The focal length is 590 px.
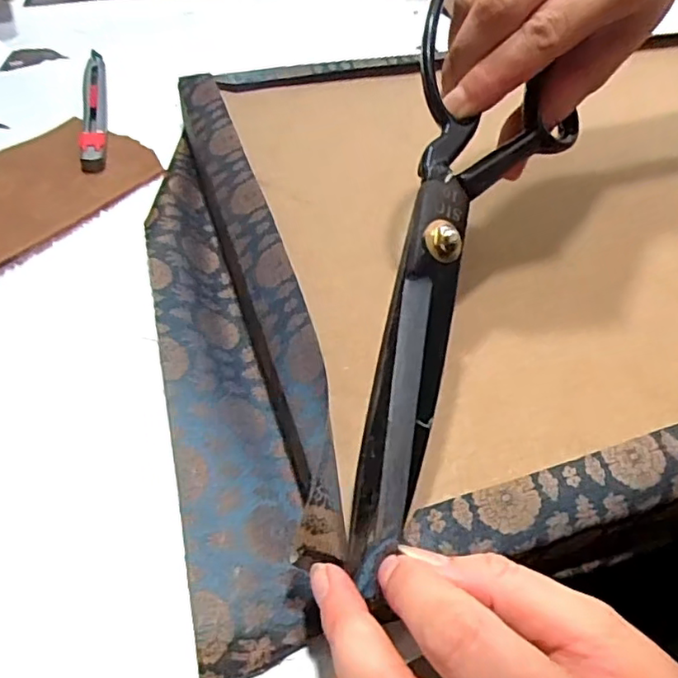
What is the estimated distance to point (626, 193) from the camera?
34.7cm

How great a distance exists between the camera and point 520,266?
296 mm

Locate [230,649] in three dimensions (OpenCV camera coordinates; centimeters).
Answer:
(-3.6, 10.2, 19.6)

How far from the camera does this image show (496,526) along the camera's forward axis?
0.204 metres

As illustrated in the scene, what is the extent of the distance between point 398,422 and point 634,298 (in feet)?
0.532

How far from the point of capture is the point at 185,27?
56.9 cm

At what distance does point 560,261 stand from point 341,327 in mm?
123

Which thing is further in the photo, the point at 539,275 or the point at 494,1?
the point at 539,275

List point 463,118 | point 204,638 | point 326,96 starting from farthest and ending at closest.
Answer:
point 326,96 > point 463,118 > point 204,638

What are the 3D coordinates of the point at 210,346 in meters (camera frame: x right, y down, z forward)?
(-0.060, 0.004, 0.279)

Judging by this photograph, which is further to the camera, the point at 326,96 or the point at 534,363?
the point at 326,96

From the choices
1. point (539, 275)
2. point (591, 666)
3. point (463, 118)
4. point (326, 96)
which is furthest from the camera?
point (326, 96)

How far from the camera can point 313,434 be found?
22.3 cm

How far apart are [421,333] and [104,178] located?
10.15 inches

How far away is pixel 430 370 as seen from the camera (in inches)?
8.14

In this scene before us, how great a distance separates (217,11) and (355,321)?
17.42 inches

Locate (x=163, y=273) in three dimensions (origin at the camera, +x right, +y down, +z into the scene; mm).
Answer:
(-85, -32, 290)

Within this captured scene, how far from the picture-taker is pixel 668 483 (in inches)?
8.66

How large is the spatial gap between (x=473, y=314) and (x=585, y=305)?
0.059m

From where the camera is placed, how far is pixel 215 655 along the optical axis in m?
0.195

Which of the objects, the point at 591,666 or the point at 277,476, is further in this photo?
the point at 277,476

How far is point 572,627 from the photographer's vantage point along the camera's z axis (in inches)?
6.59

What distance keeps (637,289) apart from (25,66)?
0.452 metres
